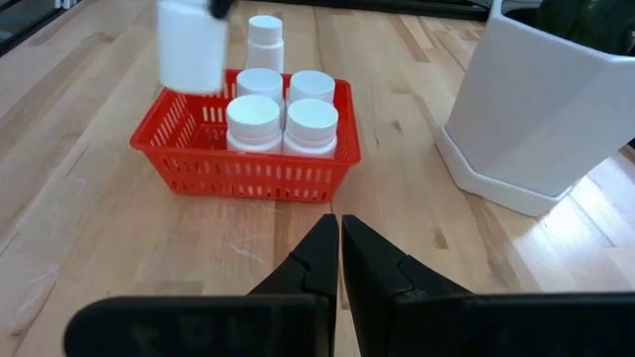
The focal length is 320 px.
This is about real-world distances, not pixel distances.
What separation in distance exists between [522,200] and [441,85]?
214 millimetres

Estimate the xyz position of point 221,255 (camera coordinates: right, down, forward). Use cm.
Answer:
(-6.5, 5.3, 22.2)

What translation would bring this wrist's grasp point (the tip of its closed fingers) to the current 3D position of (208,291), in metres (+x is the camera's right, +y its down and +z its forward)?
(-0.078, 0.053, 0.095)

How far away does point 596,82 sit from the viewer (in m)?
0.186

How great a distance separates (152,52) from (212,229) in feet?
0.976

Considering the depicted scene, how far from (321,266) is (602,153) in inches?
10.07

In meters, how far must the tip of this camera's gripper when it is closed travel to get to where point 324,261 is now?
0.038

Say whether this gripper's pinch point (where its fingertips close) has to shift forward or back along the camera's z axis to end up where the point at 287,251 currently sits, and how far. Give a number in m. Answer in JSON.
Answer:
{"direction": "forward", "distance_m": 0.121}

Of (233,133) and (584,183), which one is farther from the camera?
(584,183)

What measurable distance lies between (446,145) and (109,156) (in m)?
0.305

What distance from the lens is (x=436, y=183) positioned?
295 mm

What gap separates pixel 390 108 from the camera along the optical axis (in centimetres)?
37.6

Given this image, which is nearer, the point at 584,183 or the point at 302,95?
the point at 302,95

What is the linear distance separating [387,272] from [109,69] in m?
0.424

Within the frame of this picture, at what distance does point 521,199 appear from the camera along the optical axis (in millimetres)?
268

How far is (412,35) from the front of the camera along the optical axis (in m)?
0.543

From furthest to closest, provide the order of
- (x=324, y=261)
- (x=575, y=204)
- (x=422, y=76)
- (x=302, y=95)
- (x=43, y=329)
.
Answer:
(x=422, y=76) > (x=575, y=204) > (x=302, y=95) > (x=43, y=329) > (x=324, y=261)

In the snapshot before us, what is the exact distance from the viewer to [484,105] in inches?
9.93

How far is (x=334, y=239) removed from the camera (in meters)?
0.084

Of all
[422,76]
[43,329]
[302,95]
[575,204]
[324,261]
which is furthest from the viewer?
[422,76]

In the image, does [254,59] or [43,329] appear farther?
[254,59]

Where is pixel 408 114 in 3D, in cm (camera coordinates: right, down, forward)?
(10.7, -7.3, 37.1)

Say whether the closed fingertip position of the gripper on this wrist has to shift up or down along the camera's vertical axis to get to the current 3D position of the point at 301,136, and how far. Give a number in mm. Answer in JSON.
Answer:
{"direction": "up", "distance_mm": 47}

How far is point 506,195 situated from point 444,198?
0.165 feet

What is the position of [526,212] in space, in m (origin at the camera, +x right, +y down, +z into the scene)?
(0.181, 0.030, 0.275)

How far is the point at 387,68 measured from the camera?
44.7 centimetres

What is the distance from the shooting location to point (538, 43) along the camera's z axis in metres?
0.199
